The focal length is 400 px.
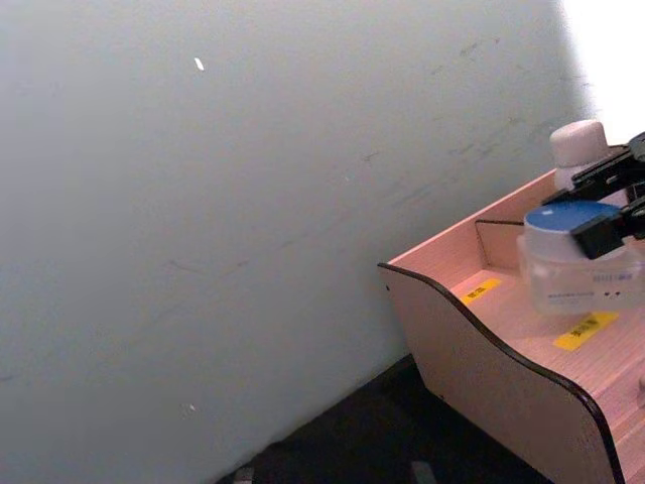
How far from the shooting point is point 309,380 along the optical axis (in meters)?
0.482

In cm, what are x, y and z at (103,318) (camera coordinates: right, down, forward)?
(-22.0, 8.2, 39.3)

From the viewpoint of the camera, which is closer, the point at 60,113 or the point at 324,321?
the point at 60,113

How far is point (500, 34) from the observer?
507 mm

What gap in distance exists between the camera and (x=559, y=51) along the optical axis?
55.0 centimetres

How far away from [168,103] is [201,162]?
0.210 ft

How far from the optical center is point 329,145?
1.477ft

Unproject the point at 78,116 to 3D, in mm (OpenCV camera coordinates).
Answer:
(-228, -111, 364)

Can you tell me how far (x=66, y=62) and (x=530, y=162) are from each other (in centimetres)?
56.4

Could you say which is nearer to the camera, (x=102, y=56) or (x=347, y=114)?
(x=102, y=56)

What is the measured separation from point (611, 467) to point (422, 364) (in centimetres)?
19.2

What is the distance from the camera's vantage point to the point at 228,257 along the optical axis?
0.428 meters

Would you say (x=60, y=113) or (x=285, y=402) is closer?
(x=60, y=113)

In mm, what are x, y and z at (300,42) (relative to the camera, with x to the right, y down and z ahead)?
(-25, -207, 424)

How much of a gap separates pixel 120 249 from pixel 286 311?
187 millimetres

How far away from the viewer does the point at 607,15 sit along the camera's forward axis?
1.721 ft

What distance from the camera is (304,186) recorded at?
0.447 m

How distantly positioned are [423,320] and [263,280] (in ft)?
0.585

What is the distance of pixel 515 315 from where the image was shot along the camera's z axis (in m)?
0.378

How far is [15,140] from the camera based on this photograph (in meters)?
0.350

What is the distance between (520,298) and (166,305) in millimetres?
359
